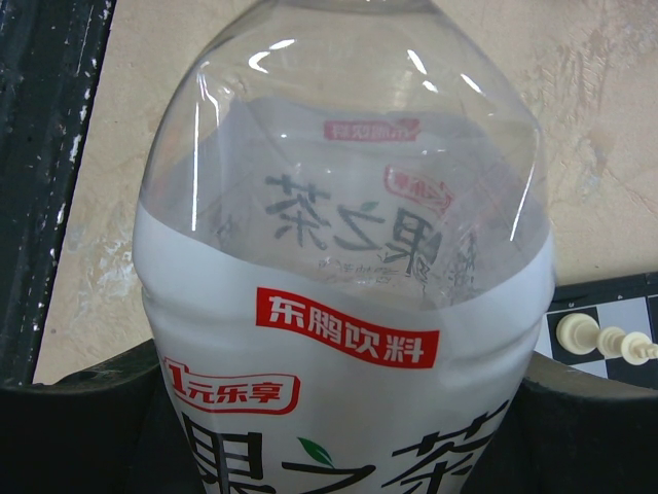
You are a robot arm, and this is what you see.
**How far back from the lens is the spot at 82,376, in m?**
Approximately 0.074 metres.

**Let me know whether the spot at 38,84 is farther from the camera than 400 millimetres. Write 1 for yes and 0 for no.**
0

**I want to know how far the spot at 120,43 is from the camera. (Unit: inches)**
Around 10.4 inches.

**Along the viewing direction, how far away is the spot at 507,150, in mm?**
I'd estimate 286 millimetres.

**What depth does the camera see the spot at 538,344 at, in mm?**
About 256 millimetres from the camera.

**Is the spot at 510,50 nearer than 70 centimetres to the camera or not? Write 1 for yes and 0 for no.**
1

